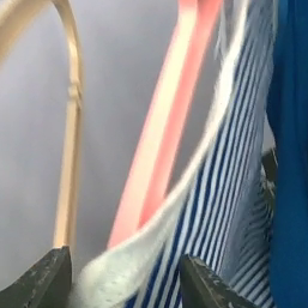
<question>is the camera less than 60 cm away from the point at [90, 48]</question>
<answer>yes</answer>
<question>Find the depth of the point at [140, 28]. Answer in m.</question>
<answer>0.48 m</answer>
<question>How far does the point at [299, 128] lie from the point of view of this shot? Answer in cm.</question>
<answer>30 cm</answer>
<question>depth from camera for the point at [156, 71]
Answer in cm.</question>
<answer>52 cm</answer>
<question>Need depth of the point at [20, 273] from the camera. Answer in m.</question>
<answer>0.60 m</answer>
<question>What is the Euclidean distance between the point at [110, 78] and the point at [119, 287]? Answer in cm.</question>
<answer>39 cm</answer>
